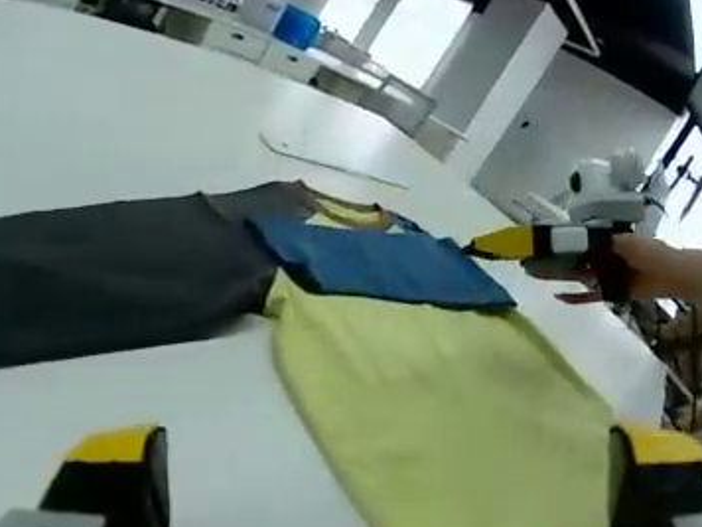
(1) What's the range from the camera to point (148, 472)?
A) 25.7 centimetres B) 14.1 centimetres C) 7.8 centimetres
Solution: C)
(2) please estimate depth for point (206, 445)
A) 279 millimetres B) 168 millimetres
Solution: B)
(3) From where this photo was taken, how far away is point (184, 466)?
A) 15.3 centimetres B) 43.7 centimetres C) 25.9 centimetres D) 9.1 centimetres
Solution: A)
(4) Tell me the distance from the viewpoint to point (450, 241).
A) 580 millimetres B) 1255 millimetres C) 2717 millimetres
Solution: A)
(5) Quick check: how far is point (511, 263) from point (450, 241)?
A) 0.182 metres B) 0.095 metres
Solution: A)
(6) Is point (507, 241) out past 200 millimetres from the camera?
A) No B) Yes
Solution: B)
